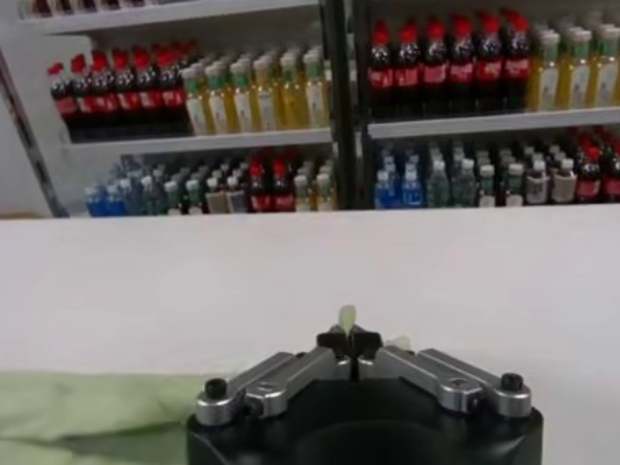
Query: Tell me the distance from the viewpoint to pixel (87,19). Report lengths in m. No need to be exact. Number only.
Result: 1.3
Query: Tell me the distance from the viewpoint to pixel (135,128). Report lengths in m. No need to be exact. Number only.
Result: 1.4
Query: Tell me the distance from the viewpoint to pixel (72,249). Report lengths in m. No need to be exact. Number only.
Result: 0.6
Query: Tell me the distance from the viewpoint to pixel (475,200). Report lengths in m. No need to be exact. Number only.
Result: 1.3
